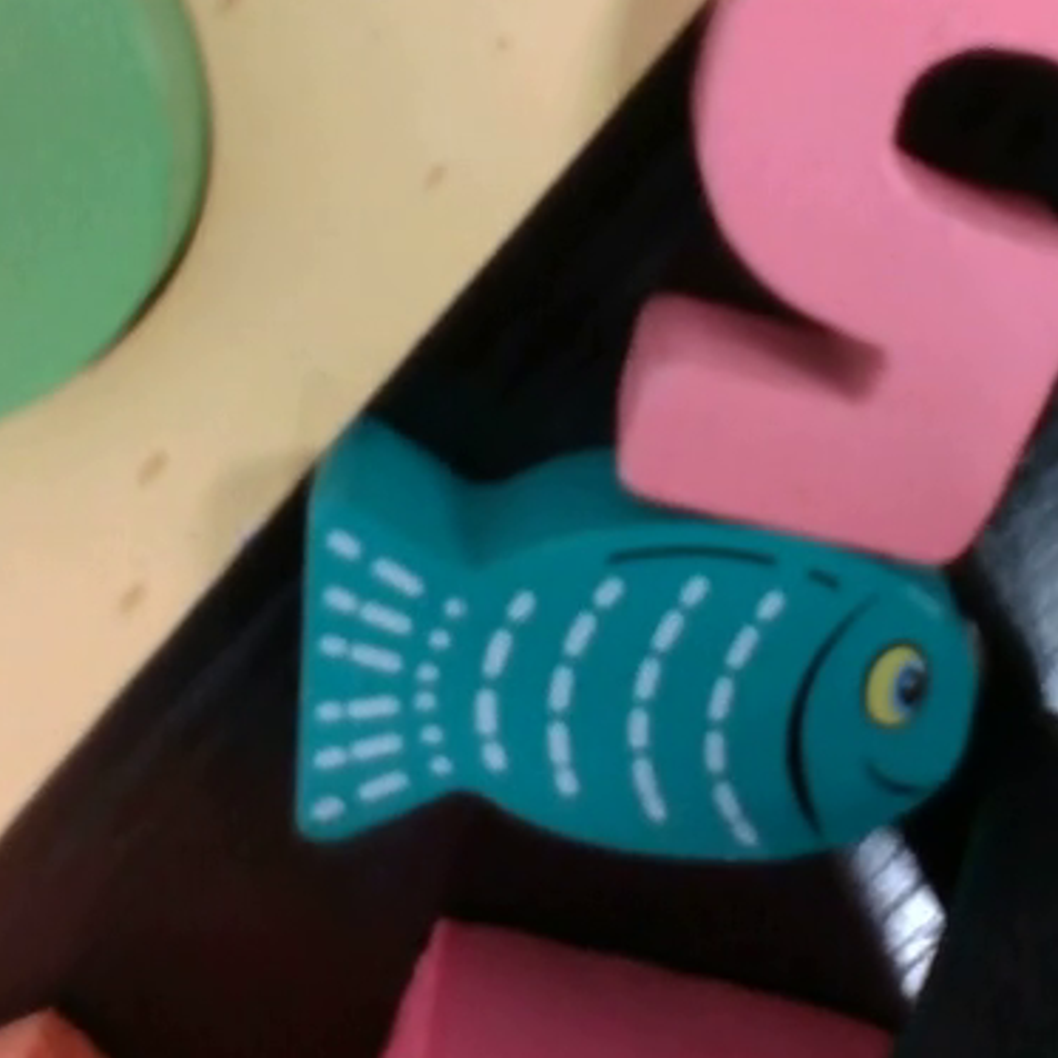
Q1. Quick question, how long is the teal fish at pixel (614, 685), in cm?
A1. About 3.7 cm

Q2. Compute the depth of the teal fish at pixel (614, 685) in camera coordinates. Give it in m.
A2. About 0.095 m

